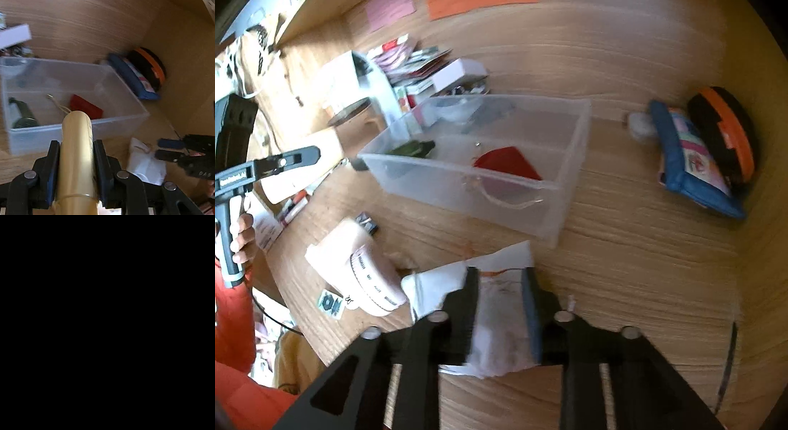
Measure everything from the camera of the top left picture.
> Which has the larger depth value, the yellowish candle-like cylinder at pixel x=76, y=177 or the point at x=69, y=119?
the point at x=69, y=119
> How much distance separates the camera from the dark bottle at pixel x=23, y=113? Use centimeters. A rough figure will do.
approx. 20 cm
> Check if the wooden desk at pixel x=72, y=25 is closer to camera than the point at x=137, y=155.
no
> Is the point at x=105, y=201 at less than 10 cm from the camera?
yes
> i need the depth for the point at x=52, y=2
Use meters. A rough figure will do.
approx. 0.29 m
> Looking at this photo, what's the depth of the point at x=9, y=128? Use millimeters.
approx. 144 mm
